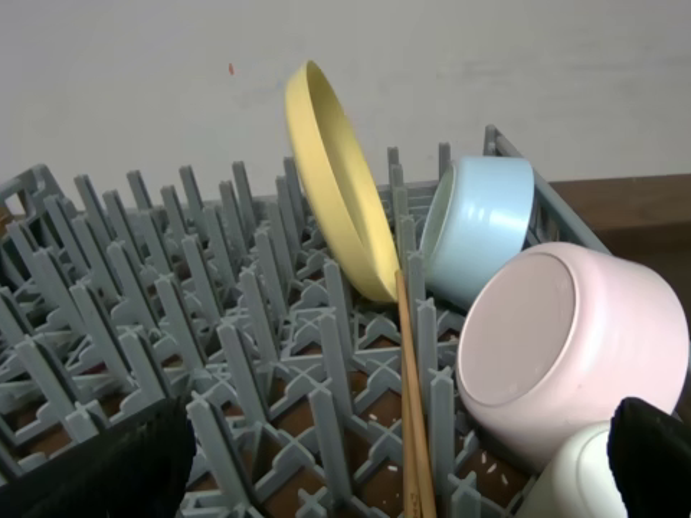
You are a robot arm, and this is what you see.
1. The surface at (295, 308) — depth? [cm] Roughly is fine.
39cm
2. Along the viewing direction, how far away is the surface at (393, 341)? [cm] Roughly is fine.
35cm
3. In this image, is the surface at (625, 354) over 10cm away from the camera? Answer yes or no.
yes
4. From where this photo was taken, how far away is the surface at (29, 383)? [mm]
346mm
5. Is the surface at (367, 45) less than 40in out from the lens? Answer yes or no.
yes
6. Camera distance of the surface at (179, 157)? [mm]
616mm
